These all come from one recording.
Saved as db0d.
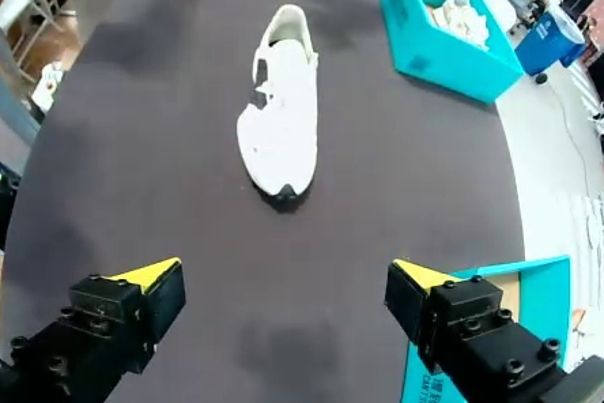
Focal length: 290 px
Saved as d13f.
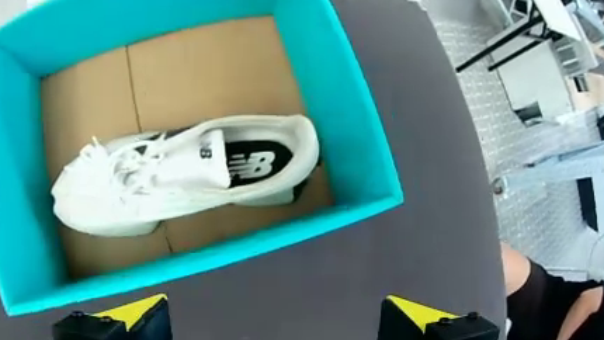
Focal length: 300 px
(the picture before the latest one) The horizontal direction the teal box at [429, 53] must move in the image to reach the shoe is left.
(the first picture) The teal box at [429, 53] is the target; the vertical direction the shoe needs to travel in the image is up.
